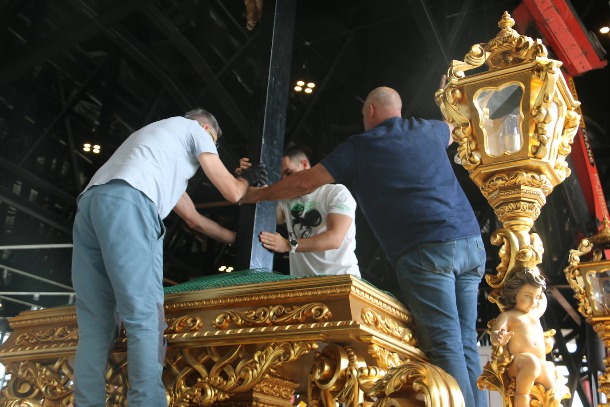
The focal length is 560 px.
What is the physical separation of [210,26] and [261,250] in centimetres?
364

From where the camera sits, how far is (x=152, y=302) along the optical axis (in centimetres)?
183

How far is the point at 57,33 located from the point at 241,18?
193cm

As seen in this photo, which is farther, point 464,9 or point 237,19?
point 237,19

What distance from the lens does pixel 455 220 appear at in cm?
219

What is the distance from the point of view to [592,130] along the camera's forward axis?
292 inches

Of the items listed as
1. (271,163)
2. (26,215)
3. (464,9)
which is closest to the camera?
(271,163)

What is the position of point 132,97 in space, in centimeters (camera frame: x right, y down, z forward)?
(-203, -125, 664)

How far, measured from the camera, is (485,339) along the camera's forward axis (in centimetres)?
1267

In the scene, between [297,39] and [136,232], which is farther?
[297,39]

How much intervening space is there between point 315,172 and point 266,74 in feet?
2.90

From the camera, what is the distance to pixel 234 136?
21.9 feet

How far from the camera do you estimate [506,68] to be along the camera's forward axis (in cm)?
153

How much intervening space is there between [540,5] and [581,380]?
761 cm

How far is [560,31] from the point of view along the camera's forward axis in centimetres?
455

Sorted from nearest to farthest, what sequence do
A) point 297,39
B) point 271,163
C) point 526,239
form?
point 526,239 < point 271,163 < point 297,39

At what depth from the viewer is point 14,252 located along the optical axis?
952 cm

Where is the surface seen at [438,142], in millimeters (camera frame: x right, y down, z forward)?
(568, -260, 2406)

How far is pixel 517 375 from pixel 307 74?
16.7 ft

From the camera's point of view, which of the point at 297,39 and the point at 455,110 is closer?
the point at 455,110

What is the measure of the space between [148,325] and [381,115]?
1.41 m

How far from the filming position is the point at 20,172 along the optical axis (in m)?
5.94

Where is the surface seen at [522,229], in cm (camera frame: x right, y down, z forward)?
(56, 7, 146)
